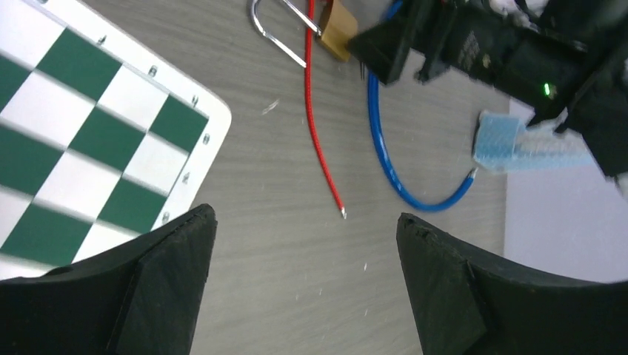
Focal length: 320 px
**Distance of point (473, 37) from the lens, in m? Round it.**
Approx. 0.28 metres.

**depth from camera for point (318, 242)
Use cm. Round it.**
Approx. 37 centimetres.

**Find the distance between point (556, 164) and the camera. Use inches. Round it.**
Approx. 23 inches.

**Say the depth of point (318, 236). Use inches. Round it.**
Approx. 14 inches.

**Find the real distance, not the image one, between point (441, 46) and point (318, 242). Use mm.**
Approx. 238 millimetres.

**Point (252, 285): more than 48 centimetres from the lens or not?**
No.

